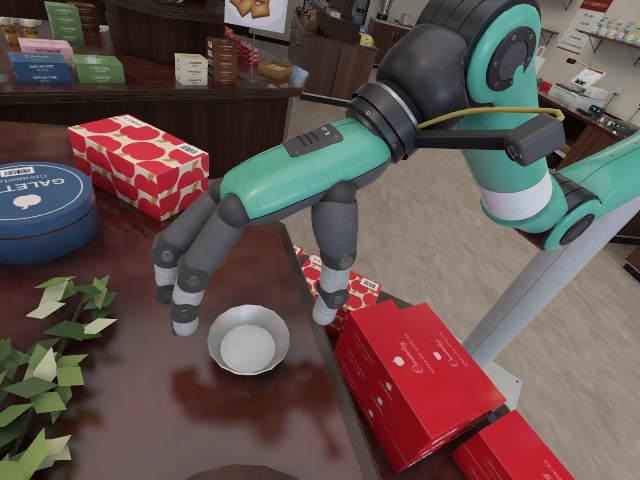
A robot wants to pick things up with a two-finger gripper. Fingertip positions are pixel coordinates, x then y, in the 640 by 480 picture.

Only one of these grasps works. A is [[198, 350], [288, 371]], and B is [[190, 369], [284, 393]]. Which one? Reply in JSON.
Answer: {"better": "A", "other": "slips"}

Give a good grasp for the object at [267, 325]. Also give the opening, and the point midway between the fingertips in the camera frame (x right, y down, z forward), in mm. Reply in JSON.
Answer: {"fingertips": [[200, 341], [295, 349]], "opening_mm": 90, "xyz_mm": [-68, 101, 324]}

